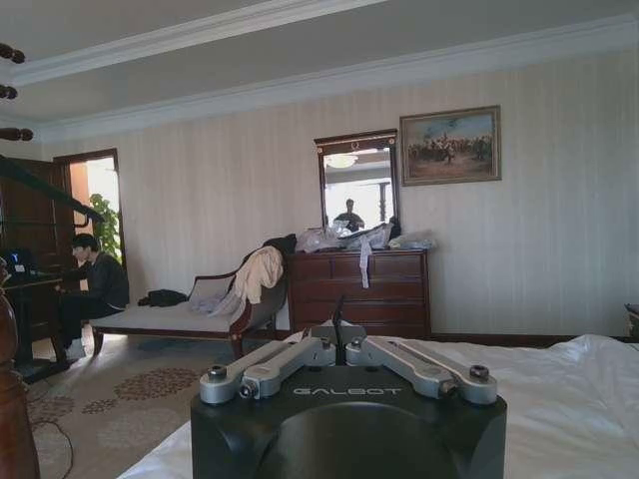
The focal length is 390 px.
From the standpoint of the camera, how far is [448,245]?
3.404 meters

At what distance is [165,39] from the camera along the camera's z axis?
2941mm

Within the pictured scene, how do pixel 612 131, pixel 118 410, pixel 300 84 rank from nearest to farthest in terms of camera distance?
pixel 118 410, pixel 612 131, pixel 300 84

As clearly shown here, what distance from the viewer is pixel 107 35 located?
2.938 metres

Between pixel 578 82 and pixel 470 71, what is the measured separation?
2.654 ft

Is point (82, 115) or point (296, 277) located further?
point (82, 115)

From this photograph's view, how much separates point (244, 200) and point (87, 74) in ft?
5.644

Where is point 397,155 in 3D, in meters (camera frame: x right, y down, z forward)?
(0.736, -0.778, 3.465)

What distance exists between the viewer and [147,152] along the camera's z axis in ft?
14.149

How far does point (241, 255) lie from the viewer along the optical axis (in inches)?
158.43

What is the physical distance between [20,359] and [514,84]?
15.574ft

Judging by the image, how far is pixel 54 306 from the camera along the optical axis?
3340 mm

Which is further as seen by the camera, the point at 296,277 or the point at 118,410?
the point at 296,277

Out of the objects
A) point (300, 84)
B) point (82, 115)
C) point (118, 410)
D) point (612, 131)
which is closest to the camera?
point (118, 410)

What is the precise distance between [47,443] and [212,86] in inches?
123.91

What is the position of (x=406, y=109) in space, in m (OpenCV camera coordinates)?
(0.811, -1.178, 3.435)

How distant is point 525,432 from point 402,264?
217.6 centimetres

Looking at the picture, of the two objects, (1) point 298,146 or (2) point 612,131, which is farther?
(1) point 298,146

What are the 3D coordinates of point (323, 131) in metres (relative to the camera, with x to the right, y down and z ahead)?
(0.087, -1.051, 3.678)

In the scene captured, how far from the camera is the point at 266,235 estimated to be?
3.928m

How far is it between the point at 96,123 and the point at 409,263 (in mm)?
3919

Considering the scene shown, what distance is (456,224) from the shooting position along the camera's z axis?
337.1 centimetres

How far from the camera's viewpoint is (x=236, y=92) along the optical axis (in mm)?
3913
